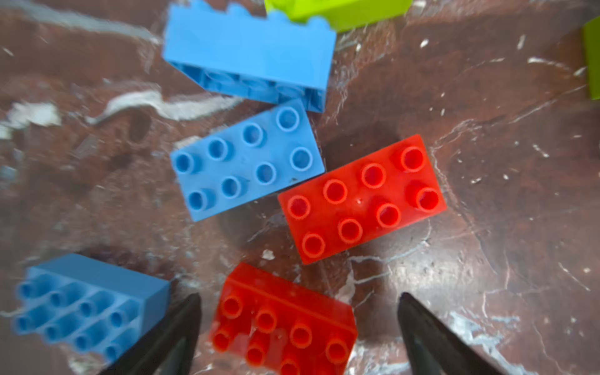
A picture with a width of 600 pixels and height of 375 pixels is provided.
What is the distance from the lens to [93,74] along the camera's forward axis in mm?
117

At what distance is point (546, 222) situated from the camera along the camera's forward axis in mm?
100

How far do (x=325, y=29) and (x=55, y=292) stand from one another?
0.533 feet

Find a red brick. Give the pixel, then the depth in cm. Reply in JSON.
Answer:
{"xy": [285, 324], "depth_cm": 9.6}

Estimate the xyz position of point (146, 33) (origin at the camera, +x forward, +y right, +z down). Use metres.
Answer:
(0.113, -0.082, -0.077)

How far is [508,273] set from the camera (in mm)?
103

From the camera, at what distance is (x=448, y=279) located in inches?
4.16

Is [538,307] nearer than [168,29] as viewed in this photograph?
No

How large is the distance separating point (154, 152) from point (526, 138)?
0.188 meters

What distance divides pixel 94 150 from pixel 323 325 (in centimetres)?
15.1

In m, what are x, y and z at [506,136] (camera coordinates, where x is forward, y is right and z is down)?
(0.100, 0.099, -0.022)

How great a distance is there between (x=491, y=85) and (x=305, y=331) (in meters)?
0.137

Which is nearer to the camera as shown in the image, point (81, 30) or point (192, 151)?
point (192, 151)

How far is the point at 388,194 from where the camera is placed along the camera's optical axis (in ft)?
0.288

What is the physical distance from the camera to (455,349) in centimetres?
6.2

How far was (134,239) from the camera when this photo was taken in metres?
0.121

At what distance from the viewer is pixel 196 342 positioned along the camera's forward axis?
0.091m

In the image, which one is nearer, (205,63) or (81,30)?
(205,63)
